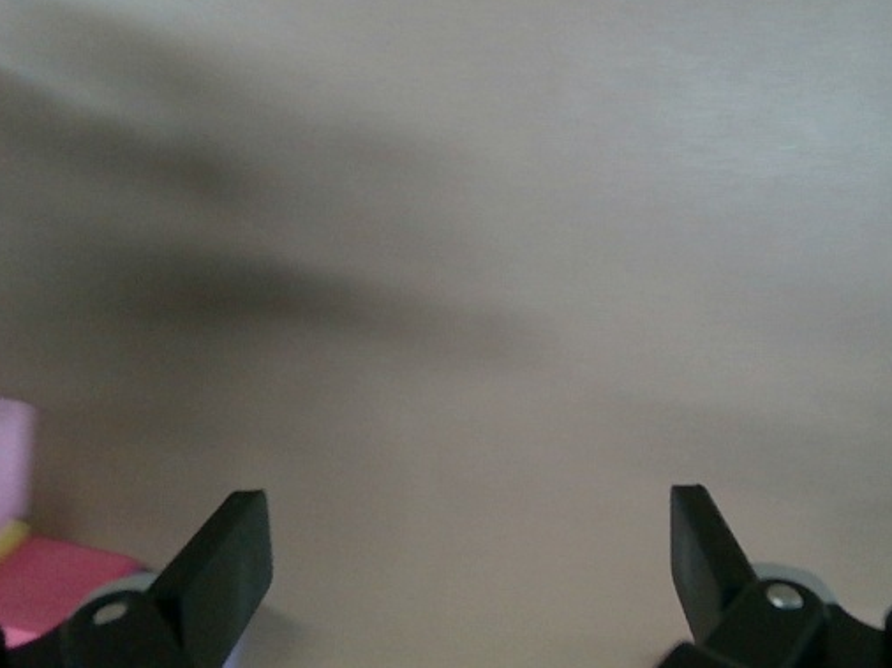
is the yellow block at [9, 536] on the left of the claw? Format: JSON

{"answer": true}

Can you tell me whether the gripper should move up or down in the image to get away from the yellow block at [9, 536]? Format: JSON

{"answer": "up"}

